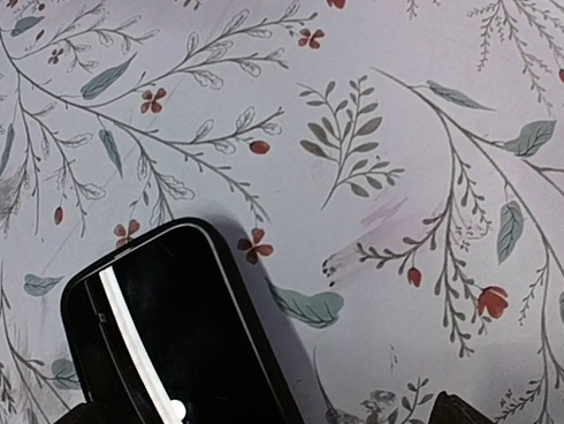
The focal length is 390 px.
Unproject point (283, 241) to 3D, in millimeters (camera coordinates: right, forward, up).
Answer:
(1, 140, -10)

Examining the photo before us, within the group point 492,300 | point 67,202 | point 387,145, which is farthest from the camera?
point 67,202

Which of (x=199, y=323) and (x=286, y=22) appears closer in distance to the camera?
(x=199, y=323)

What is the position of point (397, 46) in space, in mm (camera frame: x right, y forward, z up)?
(49, 152, 70)

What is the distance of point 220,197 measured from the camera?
0.15 metres

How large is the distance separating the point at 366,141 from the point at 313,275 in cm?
5.4

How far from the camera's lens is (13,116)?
0.610ft

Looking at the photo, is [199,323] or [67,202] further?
[67,202]

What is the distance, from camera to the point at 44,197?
0.17 meters

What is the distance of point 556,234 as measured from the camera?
122 millimetres

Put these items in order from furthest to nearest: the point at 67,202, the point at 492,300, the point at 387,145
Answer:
the point at 67,202, the point at 387,145, the point at 492,300

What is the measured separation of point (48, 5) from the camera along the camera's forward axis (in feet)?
0.68

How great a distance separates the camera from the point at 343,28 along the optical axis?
0.16 m

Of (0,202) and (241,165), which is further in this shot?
(0,202)

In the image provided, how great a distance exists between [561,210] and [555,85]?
2.19 inches

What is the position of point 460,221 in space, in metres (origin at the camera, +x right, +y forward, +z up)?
(0.064, 0.130, -0.003)

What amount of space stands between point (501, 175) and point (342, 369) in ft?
0.30

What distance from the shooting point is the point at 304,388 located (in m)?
0.13

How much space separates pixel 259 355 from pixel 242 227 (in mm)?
47

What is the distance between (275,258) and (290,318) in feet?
0.07

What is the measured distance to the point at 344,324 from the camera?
129 mm

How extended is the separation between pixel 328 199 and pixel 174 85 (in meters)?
0.09

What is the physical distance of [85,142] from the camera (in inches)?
6.65
